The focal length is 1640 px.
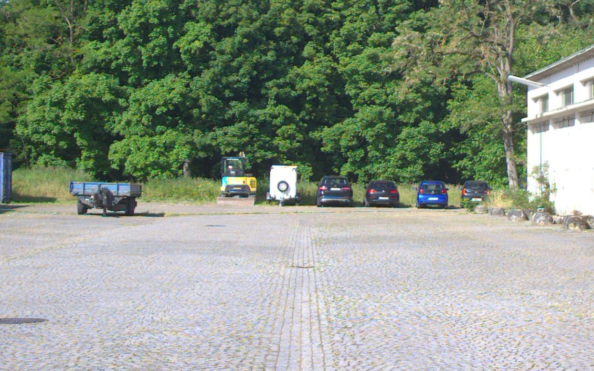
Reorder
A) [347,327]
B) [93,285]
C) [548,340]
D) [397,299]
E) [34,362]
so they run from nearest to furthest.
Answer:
[34,362] < [548,340] < [347,327] < [397,299] < [93,285]

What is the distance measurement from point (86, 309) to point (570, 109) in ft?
152

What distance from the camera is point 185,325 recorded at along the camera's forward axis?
54.6 ft

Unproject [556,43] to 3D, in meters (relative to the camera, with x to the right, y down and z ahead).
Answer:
(12.26, -6.68, 77.30)

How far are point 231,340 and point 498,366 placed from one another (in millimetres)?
3070

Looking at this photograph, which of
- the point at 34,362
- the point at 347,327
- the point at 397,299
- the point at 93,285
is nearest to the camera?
the point at 34,362

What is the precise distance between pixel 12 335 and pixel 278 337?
8.36 ft

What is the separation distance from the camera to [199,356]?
13701 millimetres

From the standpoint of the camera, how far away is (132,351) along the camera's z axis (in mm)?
13933

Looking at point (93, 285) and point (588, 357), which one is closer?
point (588, 357)

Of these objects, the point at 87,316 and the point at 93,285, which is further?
the point at 93,285

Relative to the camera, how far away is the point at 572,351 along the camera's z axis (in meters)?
14.0

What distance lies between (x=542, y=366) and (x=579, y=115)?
47778 millimetres

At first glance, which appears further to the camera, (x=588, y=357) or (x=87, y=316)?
(x=87, y=316)

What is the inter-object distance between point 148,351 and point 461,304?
6476mm

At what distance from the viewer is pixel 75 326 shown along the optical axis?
16.4 meters

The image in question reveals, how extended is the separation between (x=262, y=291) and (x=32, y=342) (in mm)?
7763

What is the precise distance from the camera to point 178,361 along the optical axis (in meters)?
13.3

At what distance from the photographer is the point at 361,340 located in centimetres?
1533

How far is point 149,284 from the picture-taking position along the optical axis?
74.9 feet

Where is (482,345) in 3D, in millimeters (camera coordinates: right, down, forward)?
(1677, 1437, 14746)

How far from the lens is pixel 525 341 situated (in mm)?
15021

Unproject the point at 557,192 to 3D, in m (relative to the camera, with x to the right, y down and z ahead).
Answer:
(10.05, 0.28, 62.88)
